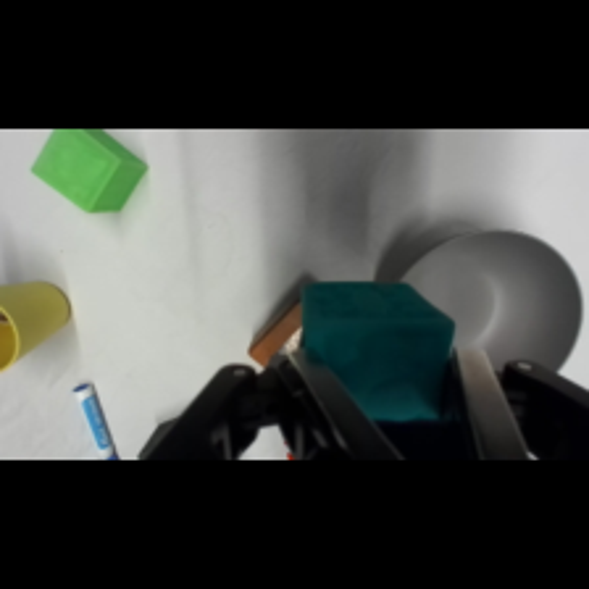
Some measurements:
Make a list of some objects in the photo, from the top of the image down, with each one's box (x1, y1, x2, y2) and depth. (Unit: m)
1. green block: [32, 129, 147, 213]; 0.265 m
2. gray bowl: [402, 231, 581, 371]; 0.331 m
3. yellow cup: [0, 281, 71, 371]; 0.291 m
4. green block: [302, 284, 455, 423]; 0.112 m
5. brown wooden block: [250, 302, 302, 368]; 0.317 m
6. blue and white marker: [74, 384, 118, 460]; 0.368 m

